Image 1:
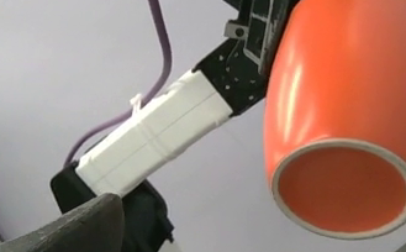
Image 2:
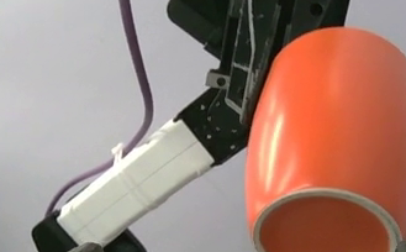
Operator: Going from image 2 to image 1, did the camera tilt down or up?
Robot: down
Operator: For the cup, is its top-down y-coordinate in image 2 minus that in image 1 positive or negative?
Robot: positive
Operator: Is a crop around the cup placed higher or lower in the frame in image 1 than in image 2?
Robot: higher
